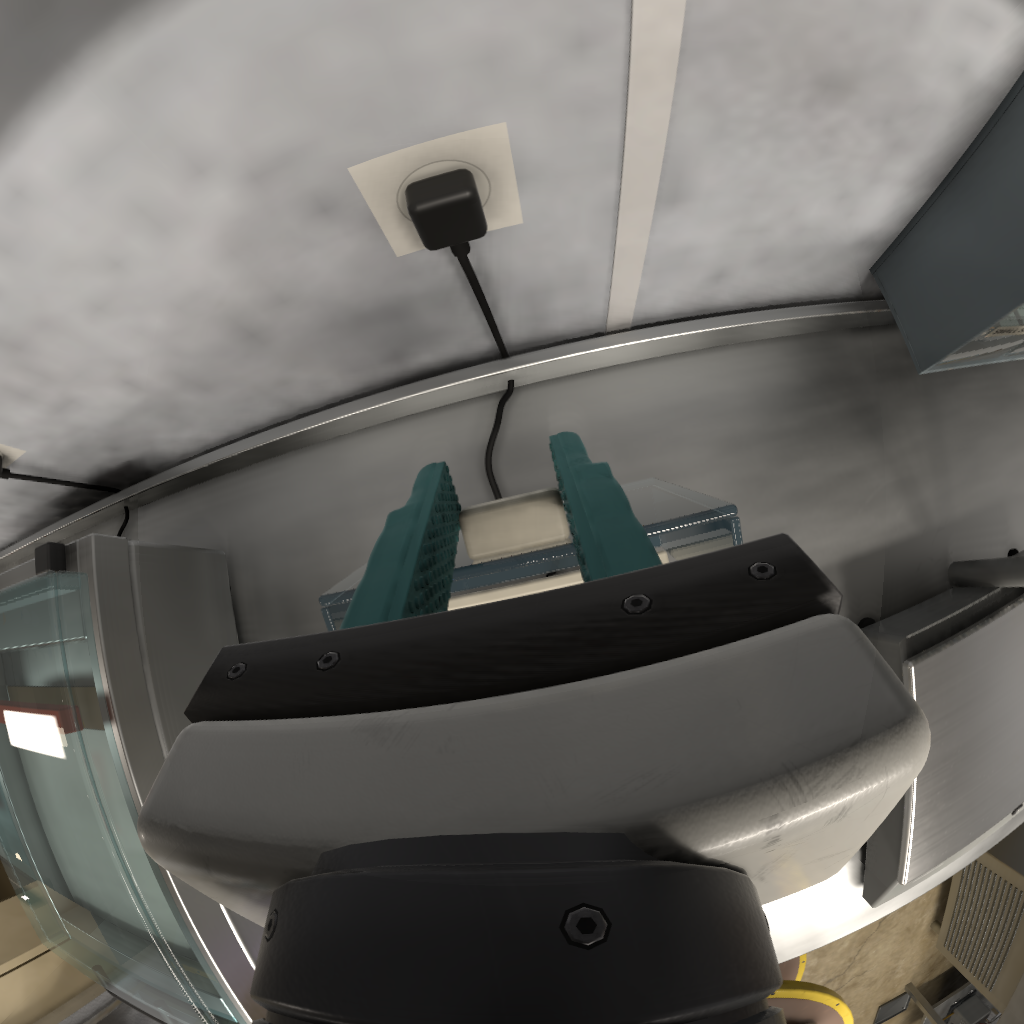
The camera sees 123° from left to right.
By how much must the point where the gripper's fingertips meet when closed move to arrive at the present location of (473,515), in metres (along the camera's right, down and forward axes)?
(-0.011, 0.015, -0.008)

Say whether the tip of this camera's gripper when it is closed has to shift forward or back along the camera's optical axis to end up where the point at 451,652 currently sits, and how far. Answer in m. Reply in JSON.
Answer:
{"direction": "back", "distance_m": 0.117}

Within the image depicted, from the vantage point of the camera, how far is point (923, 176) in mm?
188

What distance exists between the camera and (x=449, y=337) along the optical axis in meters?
0.363

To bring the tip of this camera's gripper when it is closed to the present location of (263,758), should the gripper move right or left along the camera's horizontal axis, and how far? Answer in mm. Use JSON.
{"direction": "left", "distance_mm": 32}

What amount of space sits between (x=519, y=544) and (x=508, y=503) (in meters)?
0.016

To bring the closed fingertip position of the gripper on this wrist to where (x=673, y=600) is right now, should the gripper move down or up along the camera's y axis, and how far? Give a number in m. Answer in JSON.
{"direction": "down", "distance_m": 0.027}

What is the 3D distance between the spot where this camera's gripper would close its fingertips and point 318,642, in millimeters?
118

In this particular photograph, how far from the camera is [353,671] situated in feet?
0.226

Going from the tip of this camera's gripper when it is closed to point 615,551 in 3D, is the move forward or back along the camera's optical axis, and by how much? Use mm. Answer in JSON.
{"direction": "back", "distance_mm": 86}

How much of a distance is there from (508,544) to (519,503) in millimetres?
16

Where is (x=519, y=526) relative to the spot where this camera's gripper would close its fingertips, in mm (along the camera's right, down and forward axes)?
(6, 20, -9)

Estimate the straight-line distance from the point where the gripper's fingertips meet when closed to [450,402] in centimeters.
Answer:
27.0

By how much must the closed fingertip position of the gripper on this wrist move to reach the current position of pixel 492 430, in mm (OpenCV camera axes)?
(-13, -55, 214)

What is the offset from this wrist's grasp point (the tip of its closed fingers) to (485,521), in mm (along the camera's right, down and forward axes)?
(-7, 18, -8)

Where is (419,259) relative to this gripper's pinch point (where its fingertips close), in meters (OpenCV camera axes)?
(-0.054, -0.141, 0.076)

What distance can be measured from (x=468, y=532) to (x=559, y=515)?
0.035 metres

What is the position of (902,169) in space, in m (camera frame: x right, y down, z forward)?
(0.271, -0.237, 0.187)

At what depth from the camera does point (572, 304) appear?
0.349 m

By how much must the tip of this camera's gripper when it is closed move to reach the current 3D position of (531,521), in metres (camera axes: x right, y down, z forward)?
(0.010, 0.018, -0.009)
